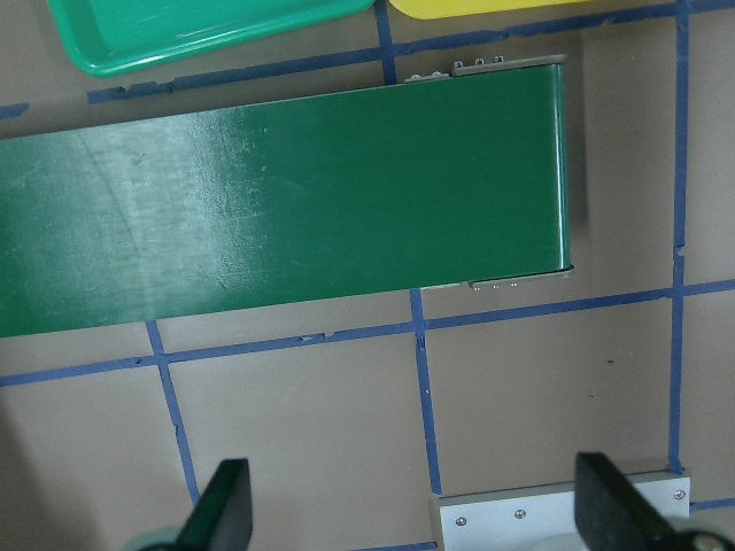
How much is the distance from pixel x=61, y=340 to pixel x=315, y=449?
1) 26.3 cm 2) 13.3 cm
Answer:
1
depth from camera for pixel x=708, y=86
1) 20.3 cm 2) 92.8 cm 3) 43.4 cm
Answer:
3
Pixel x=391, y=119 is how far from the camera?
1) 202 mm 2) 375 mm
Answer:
2
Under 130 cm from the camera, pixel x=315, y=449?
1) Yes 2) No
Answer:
1
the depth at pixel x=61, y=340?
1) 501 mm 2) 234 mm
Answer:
1
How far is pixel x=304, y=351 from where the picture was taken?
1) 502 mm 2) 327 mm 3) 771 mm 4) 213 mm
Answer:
1
